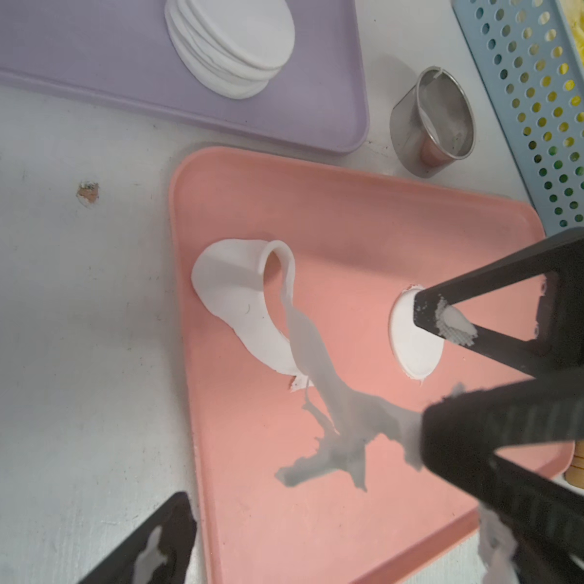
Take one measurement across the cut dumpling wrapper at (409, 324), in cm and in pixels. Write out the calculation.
True span ≈ 6.7 cm
Opposite edges: (399, 296), (429, 374)
Span in pixels = √((429 − 399)² + (374 − 296)²) = 84 px
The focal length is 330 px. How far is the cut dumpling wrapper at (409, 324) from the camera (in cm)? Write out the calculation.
Distance = focal length × true span ÷ span in pixels = 330 × 6.7 ÷ 84 = 26.3 cm
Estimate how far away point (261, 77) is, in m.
0.200
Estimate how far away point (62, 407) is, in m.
0.159
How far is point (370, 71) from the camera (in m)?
0.296
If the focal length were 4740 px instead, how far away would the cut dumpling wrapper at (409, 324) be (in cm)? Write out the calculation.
Distance = focal length × true span ÷ span in pixels = 4740 × 6.7 ÷ 84 = 378.1 cm
